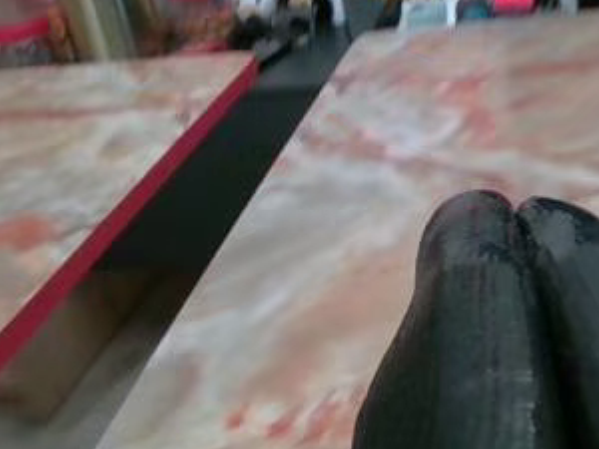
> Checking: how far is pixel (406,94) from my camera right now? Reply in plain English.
Seen from the camera, pixel (406,94) lies at a depth of 68.3 centimetres.
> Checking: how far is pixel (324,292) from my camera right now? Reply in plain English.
Seen from the camera, pixel (324,292) lies at a depth of 45.0 centimetres.
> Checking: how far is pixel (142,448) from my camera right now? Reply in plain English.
Seen from the camera, pixel (142,448) lies at a depth of 38.0 centimetres.
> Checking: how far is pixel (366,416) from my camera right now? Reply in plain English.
Seen from the camera, pixel (366,416) lies at a depth of 6.8 centimetres.
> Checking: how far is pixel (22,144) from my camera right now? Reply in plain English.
Seen from the camera, pixel (22,144) lies at a depth of 75.3 centimetres.
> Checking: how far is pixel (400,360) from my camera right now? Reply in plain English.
Seen from the camera, pixel (400,360) lies at a depth of 6.8 centimetres.
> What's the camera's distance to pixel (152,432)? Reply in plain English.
The depth of pixel (152,432) is 38.8 centimetres.
